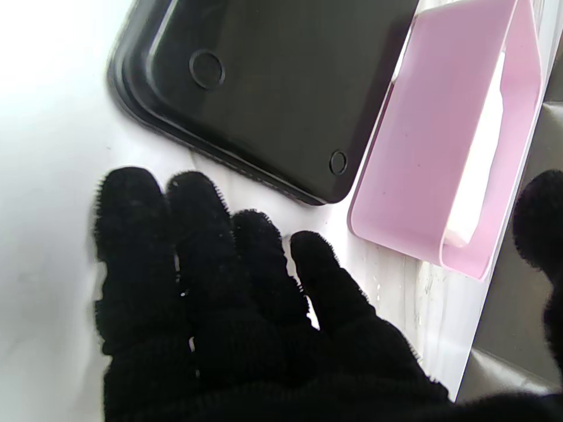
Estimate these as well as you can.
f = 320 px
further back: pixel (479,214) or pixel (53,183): pixel (479,214)
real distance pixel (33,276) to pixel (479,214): 270 mm
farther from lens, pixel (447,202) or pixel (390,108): pixel (390,108)
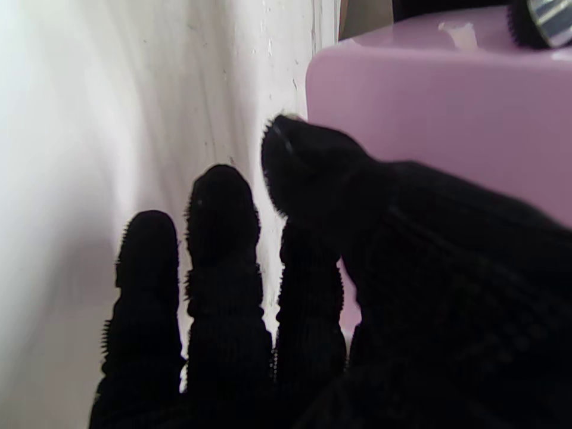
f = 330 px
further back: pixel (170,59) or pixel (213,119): pixel (213,119)
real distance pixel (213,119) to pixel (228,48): 53 mm
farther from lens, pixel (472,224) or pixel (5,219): pixel (5,219)
